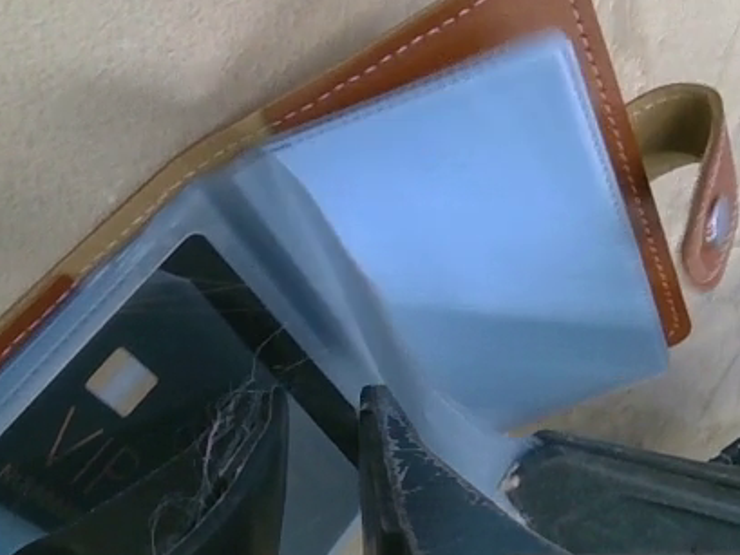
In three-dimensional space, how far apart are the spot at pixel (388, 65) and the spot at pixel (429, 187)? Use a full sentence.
Taking depth into account, the spot at pixel (388, 65) and the spot at pixel (429, 187) are 2.2 cm apart.
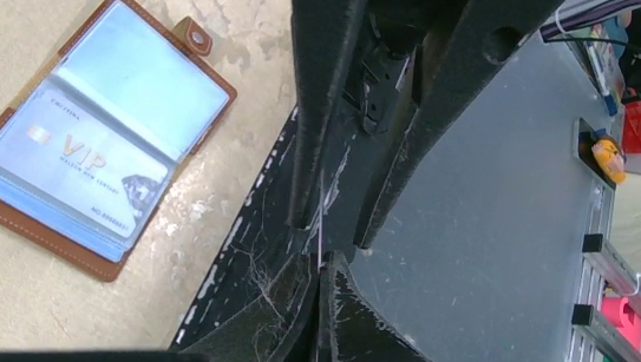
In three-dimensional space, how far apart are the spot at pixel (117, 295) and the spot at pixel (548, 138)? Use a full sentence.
Taking depth into account, the spot at pixel (117, 295) and the spot at pixel (548, 138) are 60.4 cm apart.
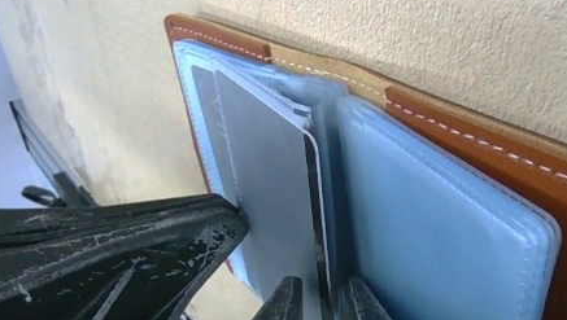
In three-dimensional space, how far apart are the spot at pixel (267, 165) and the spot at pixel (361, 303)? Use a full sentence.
Taking depth into account, the spot at pixel (267, 165) and the spot at pixel (361, 303) are 4.6 cm apart.
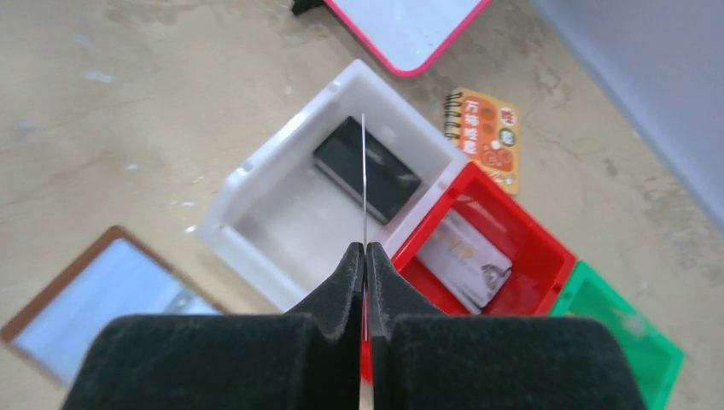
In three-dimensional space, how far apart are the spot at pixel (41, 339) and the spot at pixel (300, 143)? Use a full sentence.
Taking depth into account, the spot at pixel (41, 339) and the spot at pixel (300, 143) are 23.6 cm apart.
